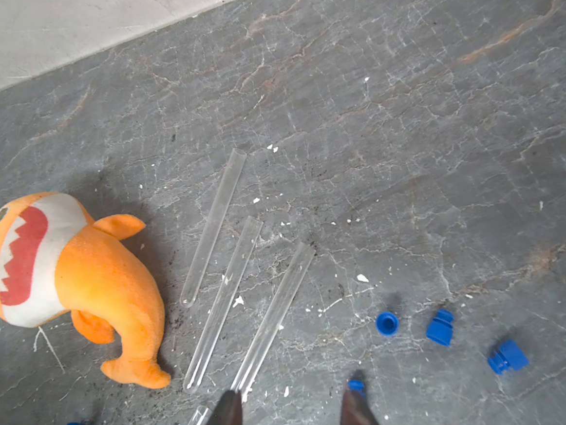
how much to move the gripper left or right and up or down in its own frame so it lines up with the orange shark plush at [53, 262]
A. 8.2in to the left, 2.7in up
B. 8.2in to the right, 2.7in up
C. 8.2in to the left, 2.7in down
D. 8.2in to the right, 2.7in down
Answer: C
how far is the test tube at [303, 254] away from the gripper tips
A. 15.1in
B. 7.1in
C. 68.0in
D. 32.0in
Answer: B
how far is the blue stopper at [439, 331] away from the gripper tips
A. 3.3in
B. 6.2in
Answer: B
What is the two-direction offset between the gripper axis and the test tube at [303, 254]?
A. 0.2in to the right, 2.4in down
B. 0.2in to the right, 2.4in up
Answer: A
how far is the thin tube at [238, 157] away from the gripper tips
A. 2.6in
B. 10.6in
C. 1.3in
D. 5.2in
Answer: B
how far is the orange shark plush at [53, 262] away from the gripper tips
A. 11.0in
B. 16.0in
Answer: A
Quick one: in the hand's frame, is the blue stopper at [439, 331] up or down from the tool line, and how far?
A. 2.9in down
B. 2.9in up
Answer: A
